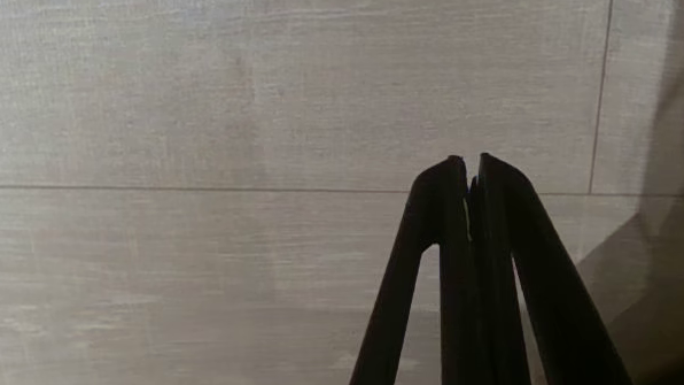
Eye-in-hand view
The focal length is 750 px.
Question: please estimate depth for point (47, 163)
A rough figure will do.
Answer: 20 in

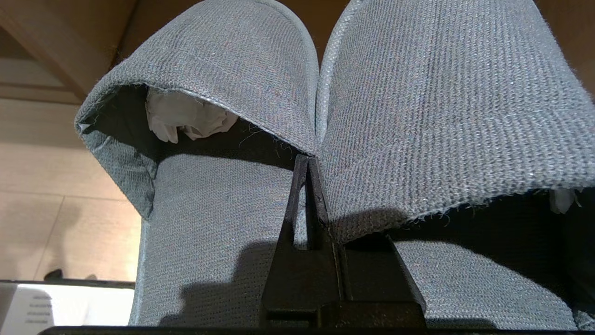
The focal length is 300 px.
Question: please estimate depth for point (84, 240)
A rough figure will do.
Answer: 26 in

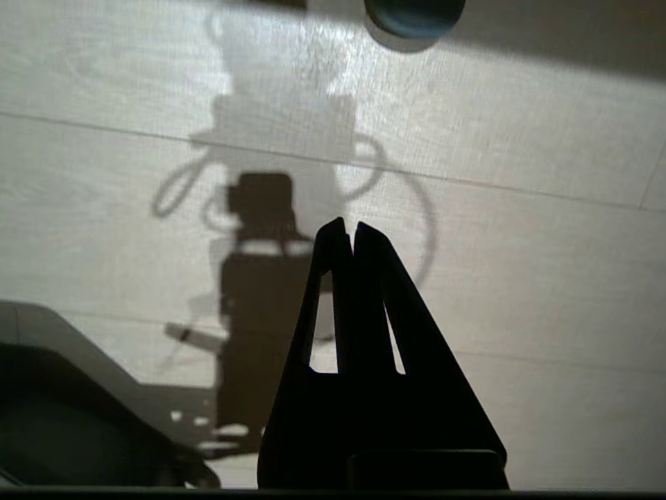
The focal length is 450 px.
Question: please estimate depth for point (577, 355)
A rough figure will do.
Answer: 21 in

